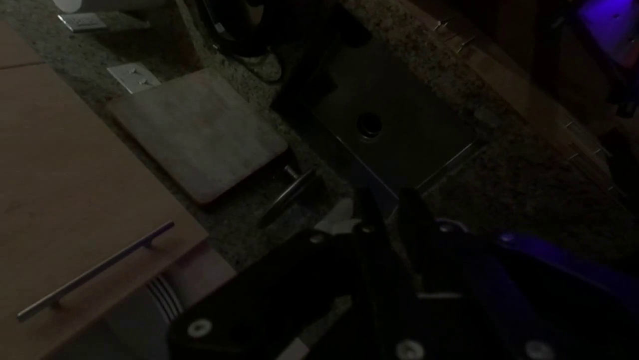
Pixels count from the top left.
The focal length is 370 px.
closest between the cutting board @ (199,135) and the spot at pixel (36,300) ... spot at pixel (36,300)
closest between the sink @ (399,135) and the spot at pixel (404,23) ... spot at pixel (404,23)
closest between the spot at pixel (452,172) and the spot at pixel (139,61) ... spot at pixel (452,172)
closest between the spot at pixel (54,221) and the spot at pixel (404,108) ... spot at pixel (54,221)
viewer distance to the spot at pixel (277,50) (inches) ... 42.8
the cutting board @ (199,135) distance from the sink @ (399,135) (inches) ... 23.8
